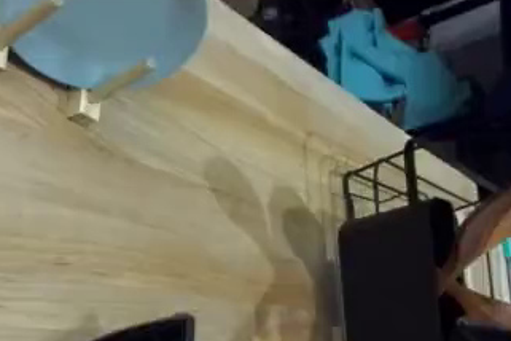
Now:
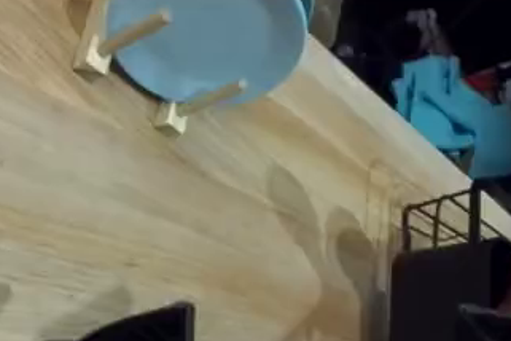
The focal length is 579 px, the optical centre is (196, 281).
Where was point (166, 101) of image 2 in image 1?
[75, 88]
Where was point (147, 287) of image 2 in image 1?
[81, 285]
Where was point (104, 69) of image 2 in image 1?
[2, 63]
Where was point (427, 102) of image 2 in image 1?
[355, 57]
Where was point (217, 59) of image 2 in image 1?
[120, 39]
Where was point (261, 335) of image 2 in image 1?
[210, 316]
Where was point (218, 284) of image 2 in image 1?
[158, 271]
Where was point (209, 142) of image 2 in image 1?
[129, 126]
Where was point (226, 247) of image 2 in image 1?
[162, 232]
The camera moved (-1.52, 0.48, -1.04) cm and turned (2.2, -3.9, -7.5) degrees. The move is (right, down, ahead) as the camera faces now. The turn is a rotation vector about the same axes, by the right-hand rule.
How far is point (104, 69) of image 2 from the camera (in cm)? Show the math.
Match in image 1: (2, 63)
Lens distortion: small
Corrected for the turn = (2, 63) rotated by (-2.2, 3.9, 7.5) degrees = (75, 72)
Disparity in x = 75 − 104 = -29 px
Pixels from centre = 75 − 196 = -121 px
Depth = (focal length × move right − pixels from centre × move ahead) / disparity = (579 × (-1.52) − (-121) × (-1.04)) / (-29) = (-880.08 − 125.84) / (-29) = -1005.92 / (-29) = 34.7 cm
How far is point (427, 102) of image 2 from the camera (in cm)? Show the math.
Match in image 1: (355, 57)
Lens distortion: small
Corrected for the turn = (355, 57) rotated by (-2.2, 3.9, 7.5) degrees = (423, 103)
Disparity in x = 423 − 427 = -4 px, too small to triangulate
Estimated depth ≈ 215.2 cm
